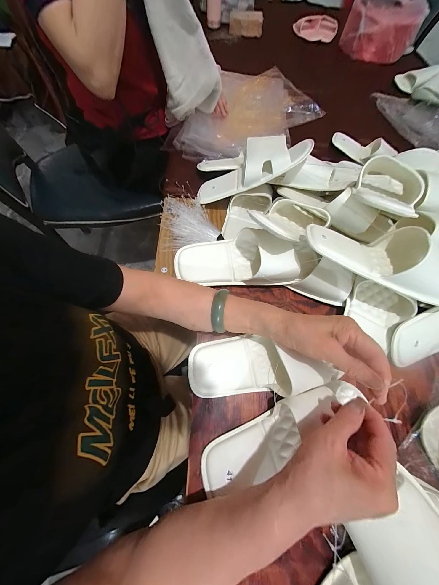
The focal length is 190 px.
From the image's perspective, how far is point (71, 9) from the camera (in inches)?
13.38

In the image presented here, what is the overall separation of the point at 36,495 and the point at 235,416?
0.816 feet

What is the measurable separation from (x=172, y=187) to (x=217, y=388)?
1.582ft

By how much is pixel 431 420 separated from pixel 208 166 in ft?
2.16

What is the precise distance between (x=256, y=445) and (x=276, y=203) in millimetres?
381

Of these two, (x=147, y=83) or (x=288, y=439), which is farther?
(x=147, y=83)

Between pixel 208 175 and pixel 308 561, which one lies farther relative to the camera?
pixel 208 175

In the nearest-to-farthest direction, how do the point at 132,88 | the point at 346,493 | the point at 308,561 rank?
the point at 346,493 < the point at 308,561 < the point at 132,88

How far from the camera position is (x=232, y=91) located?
656mm

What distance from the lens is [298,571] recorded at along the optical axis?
22.0 centimetres

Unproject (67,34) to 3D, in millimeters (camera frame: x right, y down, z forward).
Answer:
(-276, -469, 352)

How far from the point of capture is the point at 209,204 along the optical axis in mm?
482

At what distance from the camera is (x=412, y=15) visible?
2.777 ft

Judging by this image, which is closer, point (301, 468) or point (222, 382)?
point (301, 468)

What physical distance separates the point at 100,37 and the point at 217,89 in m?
0.31

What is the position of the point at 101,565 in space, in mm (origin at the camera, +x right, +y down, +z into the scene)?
(-116, 270, 191)

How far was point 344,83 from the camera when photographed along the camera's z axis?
0.75m

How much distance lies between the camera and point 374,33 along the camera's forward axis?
33.82 inches

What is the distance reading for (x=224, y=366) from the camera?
286 millimetres

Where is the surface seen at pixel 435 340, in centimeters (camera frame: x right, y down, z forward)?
(34.9, 7.7, 31.3)

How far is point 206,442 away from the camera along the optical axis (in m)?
0.26

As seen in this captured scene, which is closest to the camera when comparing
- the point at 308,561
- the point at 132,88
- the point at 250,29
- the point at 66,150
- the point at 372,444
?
the point at 372,444

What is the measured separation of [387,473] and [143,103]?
86.3 cm
